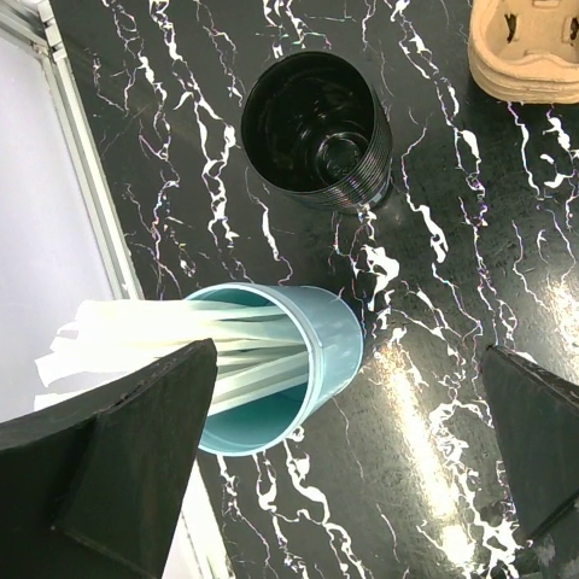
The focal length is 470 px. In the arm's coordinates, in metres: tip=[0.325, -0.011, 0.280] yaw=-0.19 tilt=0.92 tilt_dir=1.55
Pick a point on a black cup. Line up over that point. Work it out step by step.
Black cup: at (316, 129)
Spot straight below the gripper: (413, 326)
Gap right in the image: about -0.071 m
Gap up in the image: about 0.152 m
Image right, in the arm's axes = (cos(yaw), sin(yaw)) = (cos(-0.19), sin(-0.19)) = (0.982, -0.189)
Image up, in the arm's axes = (-sin(yaw), cos(yaw)) = (0.189, 0.982)
Move = gap right * image right + gap up * image up = -0.071 * (0.982, -0.189) + 0.152 * (0.189, 0.982) = (-0.041, 0.163) m
New position = tip + move = (0.325, -0.011) + (-0.041, 0.163) = (0.284, 0.152) m
Length of the move = sqrt((-0.041)^2 + 0.163^2) = 0.168 m
Lined up before moving (within 0.02 m)? 0.168 >= 0.02, so no
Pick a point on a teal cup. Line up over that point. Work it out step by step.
Teal cup: at (249, 428)
Spot straight below the gripper: (413, 326)
Gap right in the image: about -0.102 m
Gap up in the image: about -0.067 m
Image right, in the arm's axes = (cos(yaw), sin(yaw)) = (cos(-0.19), sin(-0.19)) = (0.982, -0.189)
Image up, in the arm's axes = (-sin(yaw), cos(yaw)) = (0.189, 0.982)
Move = gap right * image right + gap up * image up = -0.102 * (0.982, -0.189) + (-0.067) * (0.189, 0.982) = (-0.113, -0.047) m
New position = tip + move = (0.325, -0.011) + (-0.113, -0.047) = (0.212, -0.058) m
Length of the move = sqrt((-0.113)^2 + (-0.047)^2) = 0.122 m
Lined up before moving (within 0.02 m)? 0.122 >= 0.02, so no
